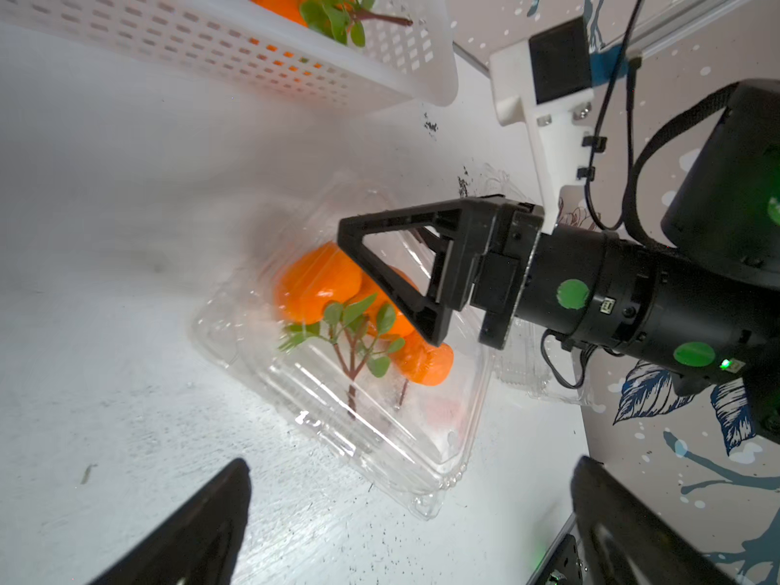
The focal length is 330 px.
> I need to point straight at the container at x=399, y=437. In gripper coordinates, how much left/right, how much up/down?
It's 9 mm to the left and 174 mm down in the gripper's frame.
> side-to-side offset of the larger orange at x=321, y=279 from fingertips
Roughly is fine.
Close to 60 mm to the left.
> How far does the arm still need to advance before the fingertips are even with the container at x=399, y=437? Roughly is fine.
Something like 156 mm.
